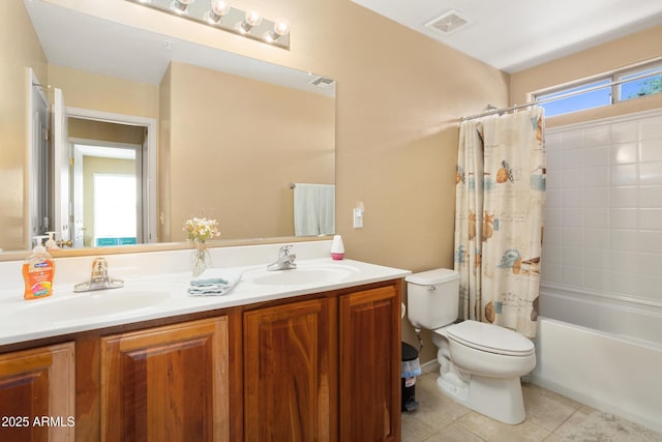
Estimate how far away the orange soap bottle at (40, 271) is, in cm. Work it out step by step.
Endpoints: (37, 244), (37, 299)
Physical span ~ 18.4 cm
Span in pixels = 299 - 244 = 55 px
Focal length ~ 330 px
Distance from the camera = focal length * physical span / span in pixels = 330 * 18.4 / 55 = 110.4 cm
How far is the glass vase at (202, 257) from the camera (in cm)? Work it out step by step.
Endpoints: (201, 242), (198, 276)
Physical span ~ 15.4 cm
Span in pixels = sqrt((201 - 198)**2 + (276 - 242)**2) = 34 px
Distance from the camera = focal length * physical span / span in pixels = 330 * 15.4 / 34 = 149.5 cm
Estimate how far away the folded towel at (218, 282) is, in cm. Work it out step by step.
Endpoints: (189, 282), (239, 282)
Physical span ~ 17.9 cm
Span in pixels = 239 - 189 = 50 px
Distance from the camera = focal length * physical span / span in pixels = 330 * 17.9 / 50 = 118.1 cm
